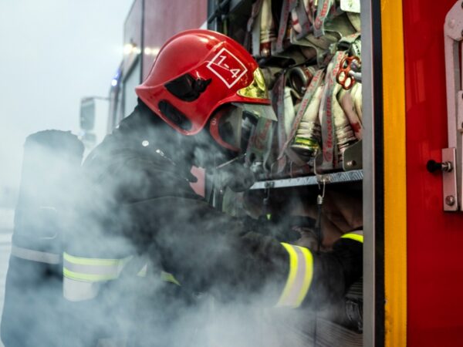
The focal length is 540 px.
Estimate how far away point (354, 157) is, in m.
1.19
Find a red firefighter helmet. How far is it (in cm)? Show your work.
Position in the image: (202, 80)
Edges: (136, 88), (262, 77)
Span in pixels = sqrt((262 - 136)^2 + (88 - 77)^2) = 126 px
Actual span ≈ 32.4 cm
Depth = focal length * actual span / span in pixels = 540 * 32.4 / 126 = 138.9 cm
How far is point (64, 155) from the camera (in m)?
1.19
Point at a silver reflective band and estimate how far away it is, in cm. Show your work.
Position in the image: (297, 276)
Edges: (292, 307), (302, 247)
Span in pixels = sqrt((302 - 292)^2 + (307 - 247)^2) = 61 px
Actual span ≈ 12.6 cm
Depth = focal length * actual span / span in pixels = 540 * 12.6 / 61 = 111.5 cm
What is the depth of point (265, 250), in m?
1.10
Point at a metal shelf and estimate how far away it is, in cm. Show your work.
Position in the image: (312, 180)
Edges: (251, 186), (363, 175)
Span in pixels = sqrt((363 - 251)^2 + (186 - 175)^2) = 113 px
Actual span ≈ 28.9 cm
Depth = focal length * actual span / span in pixels = 540 * 28.9 / 113 = 138.1 cm
